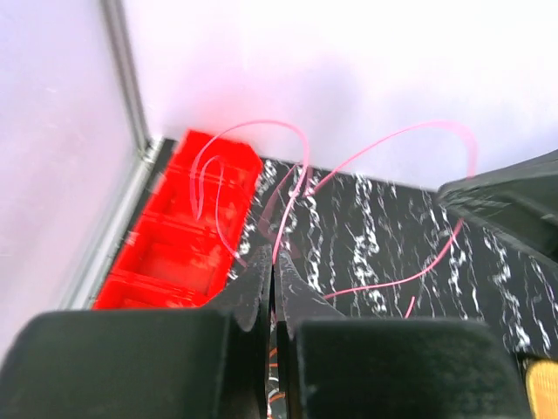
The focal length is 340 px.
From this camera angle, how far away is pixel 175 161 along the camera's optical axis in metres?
0.704

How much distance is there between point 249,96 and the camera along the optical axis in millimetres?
707

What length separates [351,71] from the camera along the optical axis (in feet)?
2.083

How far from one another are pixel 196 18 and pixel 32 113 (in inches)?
12.00

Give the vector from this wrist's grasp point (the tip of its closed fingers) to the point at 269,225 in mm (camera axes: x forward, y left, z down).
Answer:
(595, 21, 9)

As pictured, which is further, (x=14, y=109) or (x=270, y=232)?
(x=270, y=232)

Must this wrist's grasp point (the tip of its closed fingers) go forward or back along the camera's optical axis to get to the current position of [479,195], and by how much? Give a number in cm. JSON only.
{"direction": "forward", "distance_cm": 5.5}

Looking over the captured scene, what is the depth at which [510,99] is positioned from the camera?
647 millimetres

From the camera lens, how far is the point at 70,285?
0.633 m

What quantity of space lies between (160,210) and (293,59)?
0.388 meters

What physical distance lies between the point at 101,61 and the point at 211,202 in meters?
0.331

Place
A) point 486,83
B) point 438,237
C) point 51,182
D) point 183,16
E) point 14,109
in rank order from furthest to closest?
point 438,237 > point 486,83 > point 183,16 > point 51,182 > point 14,109

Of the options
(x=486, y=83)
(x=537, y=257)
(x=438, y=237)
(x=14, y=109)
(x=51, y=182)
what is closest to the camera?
(x=537, y=257)

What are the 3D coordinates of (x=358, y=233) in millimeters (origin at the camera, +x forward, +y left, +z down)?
(770, -178, 47)

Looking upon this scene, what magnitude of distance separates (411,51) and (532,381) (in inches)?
24.11

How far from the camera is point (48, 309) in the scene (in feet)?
1.901

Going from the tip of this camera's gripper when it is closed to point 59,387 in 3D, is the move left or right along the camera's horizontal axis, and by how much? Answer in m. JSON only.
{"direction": "left", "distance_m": 0.018}

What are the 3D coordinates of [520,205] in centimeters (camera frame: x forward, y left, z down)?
(19.8, -14.1, -0.4)

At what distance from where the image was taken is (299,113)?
28.73 inches

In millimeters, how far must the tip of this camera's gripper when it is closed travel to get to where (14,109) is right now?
456

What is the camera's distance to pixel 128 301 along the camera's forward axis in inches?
23.59

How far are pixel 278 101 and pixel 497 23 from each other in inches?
15.66

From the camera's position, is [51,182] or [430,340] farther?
[51,182]

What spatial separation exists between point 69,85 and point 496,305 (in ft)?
2.986

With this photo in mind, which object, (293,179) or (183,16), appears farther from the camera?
(293,179)

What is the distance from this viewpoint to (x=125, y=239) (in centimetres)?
67.1

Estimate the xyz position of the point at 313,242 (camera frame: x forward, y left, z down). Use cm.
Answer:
(73.7, -7.2, 6.4)
